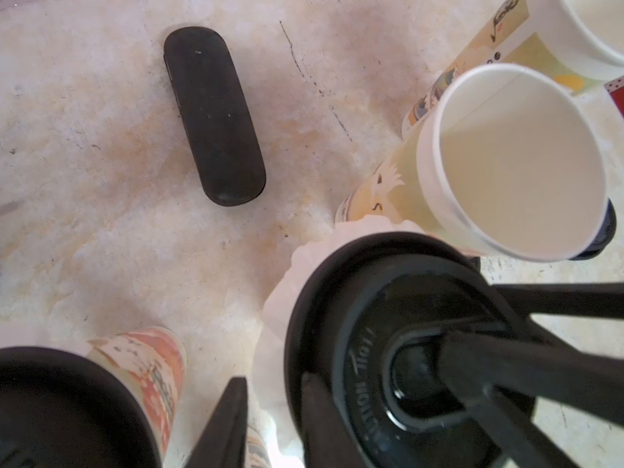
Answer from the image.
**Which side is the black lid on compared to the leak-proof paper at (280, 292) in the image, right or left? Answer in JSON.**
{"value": "right"}

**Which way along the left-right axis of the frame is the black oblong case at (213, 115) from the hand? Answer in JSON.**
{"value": "left"}

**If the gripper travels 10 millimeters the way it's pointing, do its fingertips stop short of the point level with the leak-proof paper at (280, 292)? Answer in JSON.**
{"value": true}

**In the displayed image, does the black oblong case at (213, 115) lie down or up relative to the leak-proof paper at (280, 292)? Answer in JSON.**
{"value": "up"}

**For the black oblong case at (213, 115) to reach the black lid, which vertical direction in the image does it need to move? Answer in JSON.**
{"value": "down"}

